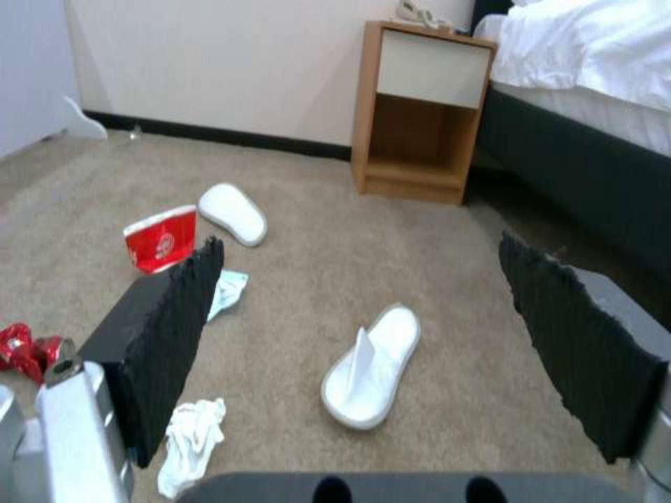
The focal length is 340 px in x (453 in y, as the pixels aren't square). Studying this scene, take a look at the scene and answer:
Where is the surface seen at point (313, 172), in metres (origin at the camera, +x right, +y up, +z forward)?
(-0.090, 0.237, 1.352)

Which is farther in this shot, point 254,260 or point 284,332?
point 254,260

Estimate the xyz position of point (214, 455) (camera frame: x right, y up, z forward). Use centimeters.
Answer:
(-16.7, -21.2, 46.5)

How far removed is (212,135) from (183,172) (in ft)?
1.05

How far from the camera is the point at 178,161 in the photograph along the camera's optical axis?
1.24 metres

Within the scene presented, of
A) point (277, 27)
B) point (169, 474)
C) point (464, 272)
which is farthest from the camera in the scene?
point (277, 27)

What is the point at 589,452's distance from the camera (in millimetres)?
561

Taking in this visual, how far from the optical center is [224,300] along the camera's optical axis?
2.225 ft

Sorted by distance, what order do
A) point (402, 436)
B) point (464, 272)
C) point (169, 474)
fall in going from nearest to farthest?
point (169, 474) → point (402, 436) → point (464, 272)

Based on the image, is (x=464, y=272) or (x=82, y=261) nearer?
(x=82, y=261)

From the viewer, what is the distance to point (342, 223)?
105.8 cm

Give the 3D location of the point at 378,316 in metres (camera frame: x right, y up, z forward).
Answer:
(0.087, -0.101, 0.694)

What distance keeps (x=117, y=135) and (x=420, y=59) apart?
118.1 centimetres

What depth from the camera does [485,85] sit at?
3.778ft

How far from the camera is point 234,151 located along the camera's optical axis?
140.5 centimetres

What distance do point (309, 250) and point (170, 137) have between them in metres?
0.87

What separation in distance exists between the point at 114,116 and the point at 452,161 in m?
1.39

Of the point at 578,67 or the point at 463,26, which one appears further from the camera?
the point at 463,26

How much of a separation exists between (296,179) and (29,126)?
0.88 metres

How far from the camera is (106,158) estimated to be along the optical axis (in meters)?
1.17

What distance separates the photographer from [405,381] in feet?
2.02

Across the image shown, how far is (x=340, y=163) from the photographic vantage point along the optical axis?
1.48 m

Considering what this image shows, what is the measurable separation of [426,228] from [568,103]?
0.45 metres
